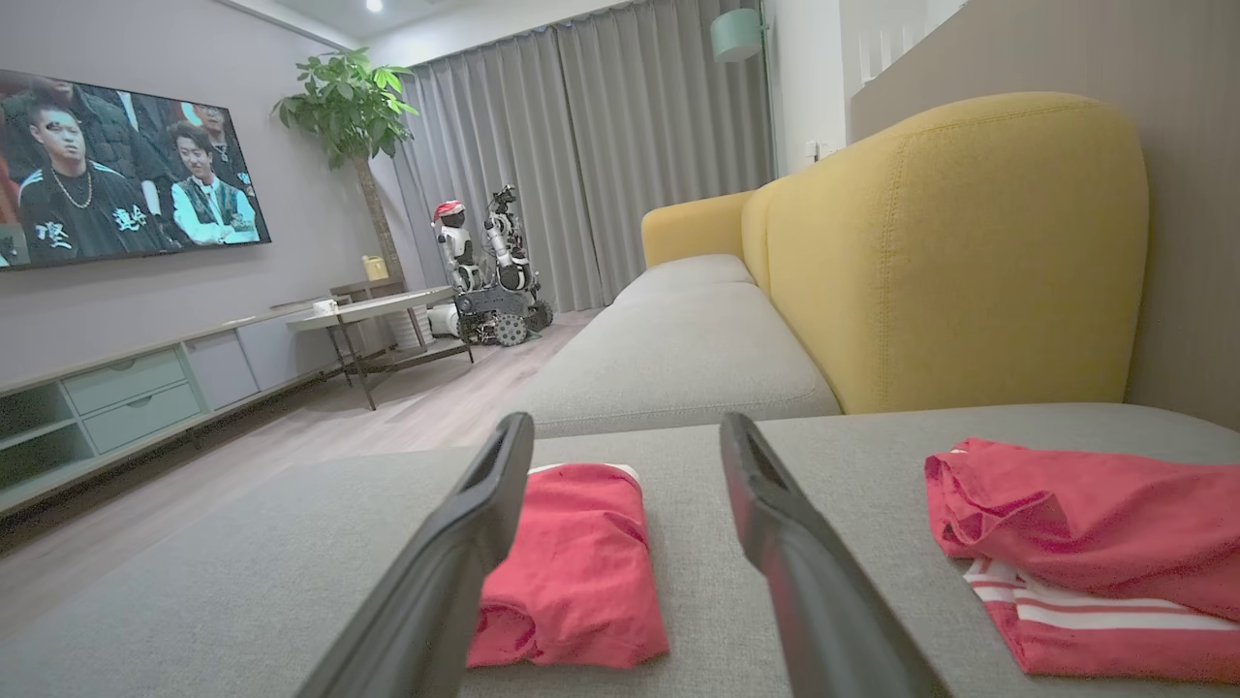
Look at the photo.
Does the garment at 213,211 fit in 0.8m of space side to side?
=> yes
Which one's nearer, the potted plant at 346,110 or the TV at 127,185?
=> The closer one is the TV.
Guess how far the garment at 213,211 is from the lens. Answer in meters.
=> About 2.34m.
